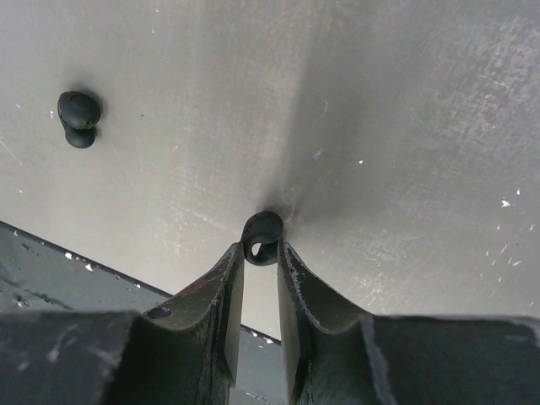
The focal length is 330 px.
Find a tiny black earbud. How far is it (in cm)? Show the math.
Position in the image: (79, 111)
Opposite edges: (79, 92), (79, 148)
Apparent size = 148 − 92 = 56 px
Real size ≈ 2.6 cm
Distance from the camera = focal length × real size ÷ apparent size = 330 × 2.6 ÷ 56 = 15.3 cm
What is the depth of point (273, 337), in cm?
20.6
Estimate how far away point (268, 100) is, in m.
0.129
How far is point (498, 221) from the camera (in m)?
0.126
